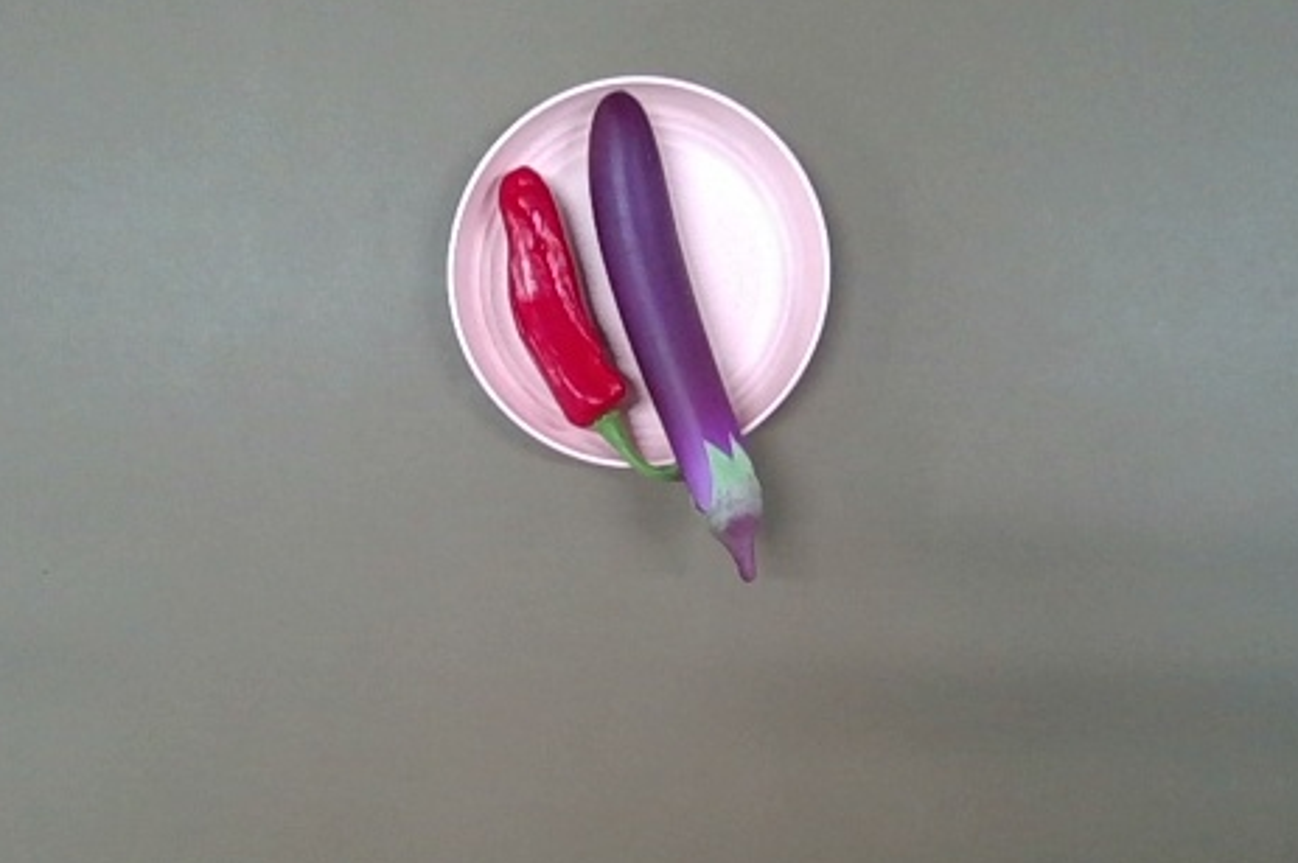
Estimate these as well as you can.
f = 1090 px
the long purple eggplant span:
24.9 centimetres.
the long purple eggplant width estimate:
3.7 centimetres.
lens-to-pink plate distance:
57.5 centimetres.
